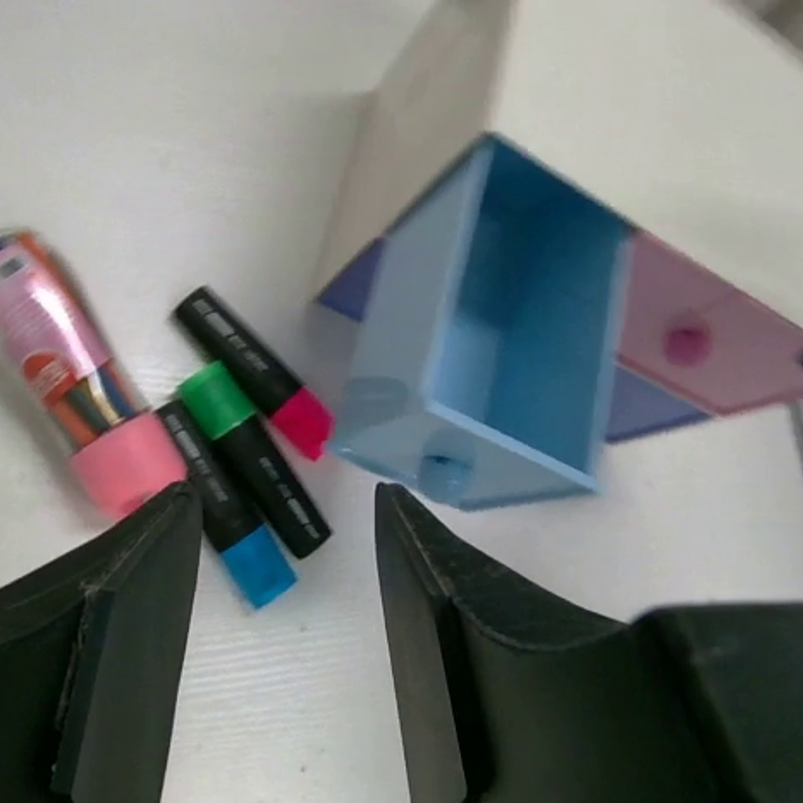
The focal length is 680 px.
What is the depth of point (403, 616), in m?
0.108
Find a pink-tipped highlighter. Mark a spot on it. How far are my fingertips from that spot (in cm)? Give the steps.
Where the fingertips would meet: pixel (286, 495), depth: about 14.9 cm
Pink-tipped highlighter: pixel (270, 386), depth: about 33.9 cm
Forward = object depth - fingertip depth = 33.9 - 14.9 = 19.0 cm
Right of the fingertips: about -1.5 cm
Down from the fingertips: about -3.4 cm
Distance = sqrt(forward^2 + right^2 + down^2) = sqrt(19.0^2 + (-1.5)^2 + (-3.4)^2) = 19.4 cm
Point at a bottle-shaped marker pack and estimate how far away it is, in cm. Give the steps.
Pixel: (7, 275)
Edge pixels: (34, 391), (106, 344)
Size in the image = sqrt((106 - 34)^2 + (391 - 344)^2) = 86 px
Physical size: about 3.5 cm
Depth = focal length * physical size / size in the image = 680 * 3.5 / 86 = 27.7 cm
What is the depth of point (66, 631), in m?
0.072
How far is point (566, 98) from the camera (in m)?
0.261
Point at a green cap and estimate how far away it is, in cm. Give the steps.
Pixel: (214, 399)
Edge pixels: (197, 373), (232, 426)
Size in the image = sqrt((232 - 197)^2 + (426 - 373)^2) = 64 px
Physical size: about 3.1 cm
Depth = focal length * physical size / size in the image = 680 * 3.1 / 64 = 32.9 cm
